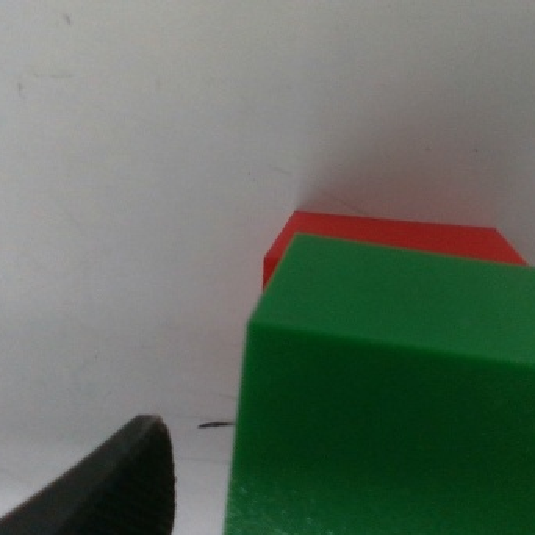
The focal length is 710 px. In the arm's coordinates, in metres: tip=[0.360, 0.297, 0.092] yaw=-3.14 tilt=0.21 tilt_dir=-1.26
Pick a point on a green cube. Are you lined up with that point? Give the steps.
Green cube: pixel (457, 415)
Spot straight below the gripper: (370, 382)
Gap right in the image ≈ 0.010 m
Gap up in the image ≈ 0.026 m (measured parallel to the ground, though from here the point appears below the landing spot)
Image right, in the arm's axes = (cos(yaw), sin(yaw)) = (cos(-3.14), sin(-3.14)) = (-1.000, -0.002)
Image up, in the arm's axes = (-sin(yaw), cos(yaw)) = (0.002, -1.000)
Move = gap right × image right + gap up × image up = 0.010 × (-1.000, -0.002) + 0.026 × (0.002, -1.000) = (-0.010, -0.026) m
Target = tip + move = (0.360, 0.297) + (-0.010, -0.026) = (0.350, 0.271) m
Distance to move = √((-0.010)² + (-0.026)²) = 0.028 m
Lined up (within 0.02 m)? 0.028 ≥ 0.02, so no
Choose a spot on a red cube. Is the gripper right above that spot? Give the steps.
Red cube: pixel (426, 236)
Spot straight below the gripper: (370, 382)
Gap right in the image ≈ 0.012 m
Gap up in the image ≈ 0.037 m
Image right, in the arm's axes = (cos(yaw), sin(yaw)) = (cos(-3.14), sin(-3.14)) = (-1.000, -0.002)
Image up, in the arm's axes = (-sin(yaw), cos(yaw)) = (0.002, -1.000)
Move = gap right × image right + gap up × image up = 0.012 × (-1.000, -0.002) + 0.037 × (0.002, -1.000) = (-0.012, -0.037) m
Target = tip + move = (0.360, 0.297) + (-0.012, -0.037) = (0.348, 0.260) m
Distance to move = √((-0.012)² + (-0.037)²) = 0.039 m
Lined up (within 0.02 m)? 0.039 ≥ 0.02, so no
